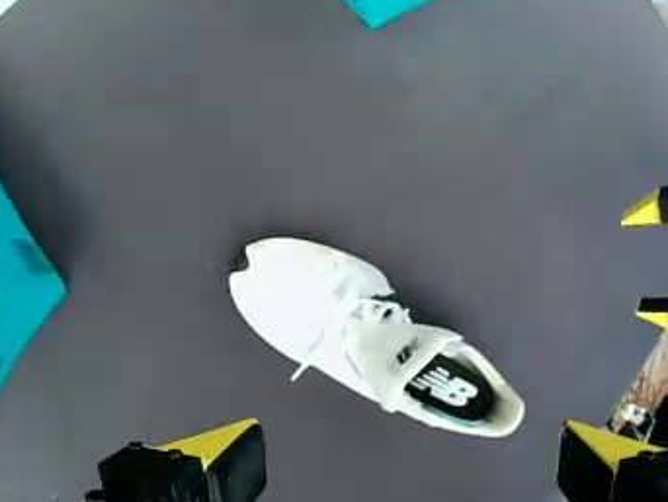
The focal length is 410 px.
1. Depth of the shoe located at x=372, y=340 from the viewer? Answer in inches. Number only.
12.5
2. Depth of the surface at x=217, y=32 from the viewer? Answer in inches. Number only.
14.8
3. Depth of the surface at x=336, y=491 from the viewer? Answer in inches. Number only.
15.8
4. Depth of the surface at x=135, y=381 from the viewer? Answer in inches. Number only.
14.1
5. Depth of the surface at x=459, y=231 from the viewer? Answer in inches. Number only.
17.2
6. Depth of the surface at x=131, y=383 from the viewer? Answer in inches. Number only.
14.0
